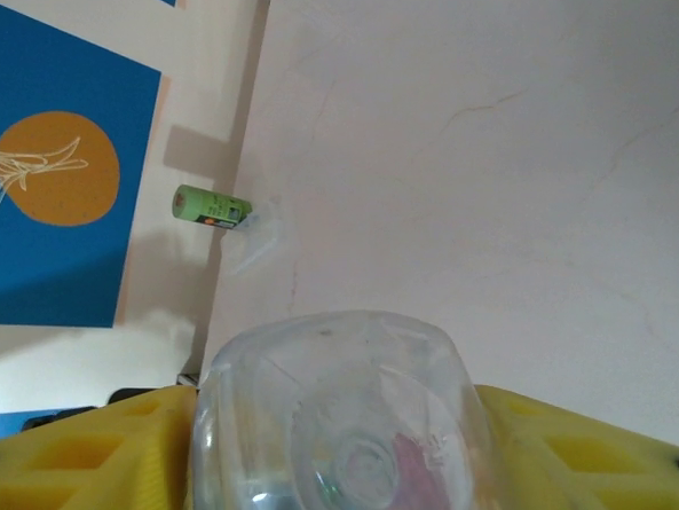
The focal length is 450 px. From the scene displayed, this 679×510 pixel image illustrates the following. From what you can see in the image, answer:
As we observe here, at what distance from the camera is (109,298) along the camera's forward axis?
68.2cm

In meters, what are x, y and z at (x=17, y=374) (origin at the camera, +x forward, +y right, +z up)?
(0.606, -0.445, -0.165)

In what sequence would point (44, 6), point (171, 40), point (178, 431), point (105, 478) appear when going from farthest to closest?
point (171, 40), point (44, 6), point (178, 431), point (105, 478)

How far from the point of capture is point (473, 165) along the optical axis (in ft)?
1.401

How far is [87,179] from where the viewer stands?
64.2cm

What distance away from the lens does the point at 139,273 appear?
711 millimetres

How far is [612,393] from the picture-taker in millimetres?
322

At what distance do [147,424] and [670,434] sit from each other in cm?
34.3

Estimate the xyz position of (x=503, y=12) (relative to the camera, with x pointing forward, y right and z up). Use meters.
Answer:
(0.427, 0.156, 0.232)

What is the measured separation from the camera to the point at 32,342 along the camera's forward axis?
614mm

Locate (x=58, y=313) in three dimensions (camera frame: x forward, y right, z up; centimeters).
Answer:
(63.4, -40.5, -8.4)

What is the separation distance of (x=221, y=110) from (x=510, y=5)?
0.514 m

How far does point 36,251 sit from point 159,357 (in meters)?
0.257

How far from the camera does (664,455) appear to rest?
0.067 metres

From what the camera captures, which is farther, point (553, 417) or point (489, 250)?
point (489, 250)

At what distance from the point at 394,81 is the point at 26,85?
0.484 meters

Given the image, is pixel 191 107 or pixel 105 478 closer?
pixel 105 478

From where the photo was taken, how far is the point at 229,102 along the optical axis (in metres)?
0.789

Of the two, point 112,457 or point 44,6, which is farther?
point 44,6

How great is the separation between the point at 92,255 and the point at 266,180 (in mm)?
283

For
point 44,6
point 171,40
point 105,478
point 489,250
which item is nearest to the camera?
point 105,478

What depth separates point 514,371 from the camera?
1.221 feet

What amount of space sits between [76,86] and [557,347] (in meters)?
0.679
